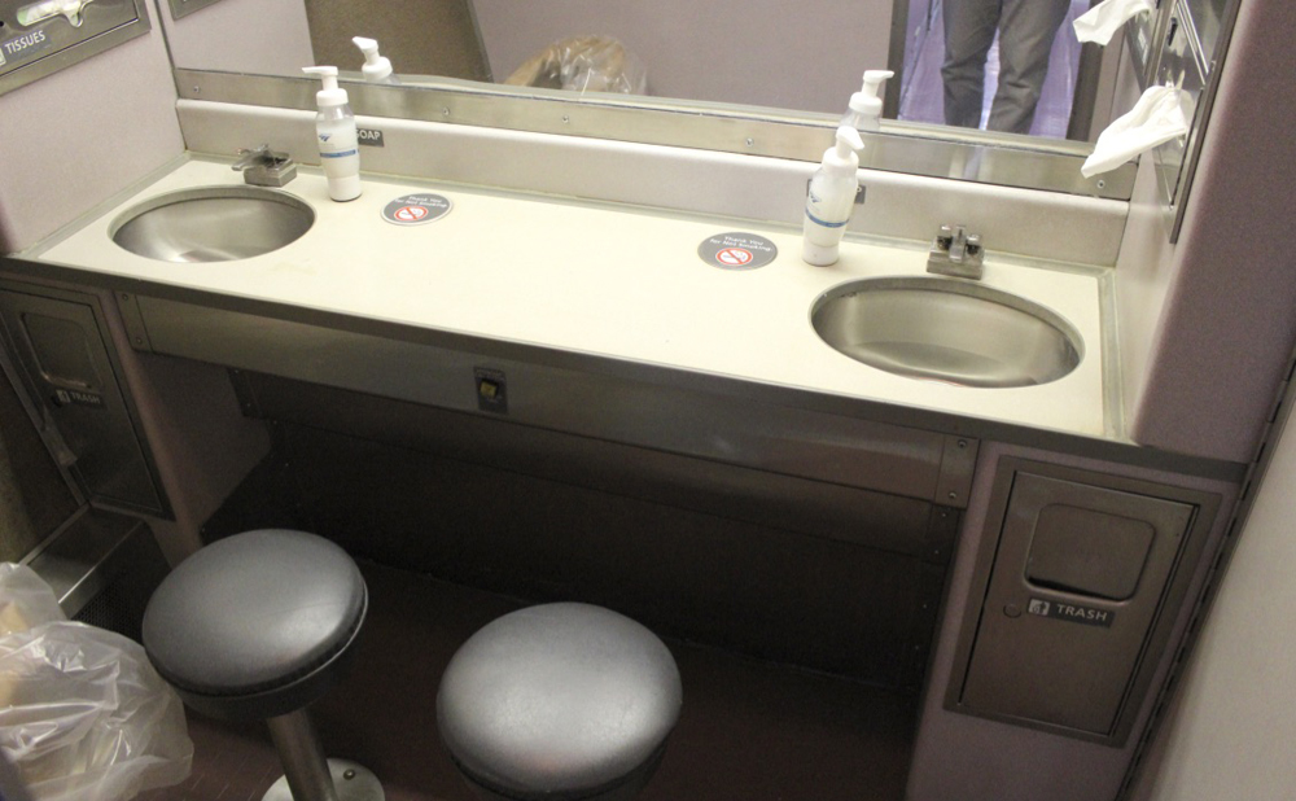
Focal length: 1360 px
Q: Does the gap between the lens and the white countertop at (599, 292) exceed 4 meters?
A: Nope
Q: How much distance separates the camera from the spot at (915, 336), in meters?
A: Approximately 1.925 meters
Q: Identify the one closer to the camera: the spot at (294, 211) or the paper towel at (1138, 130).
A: The paper towel at (1138, 130)
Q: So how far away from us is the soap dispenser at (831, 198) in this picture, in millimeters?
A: Approximately 1821 millimeters
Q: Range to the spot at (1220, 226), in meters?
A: Approximately 1.432 meters
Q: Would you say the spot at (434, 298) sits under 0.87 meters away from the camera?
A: Nope
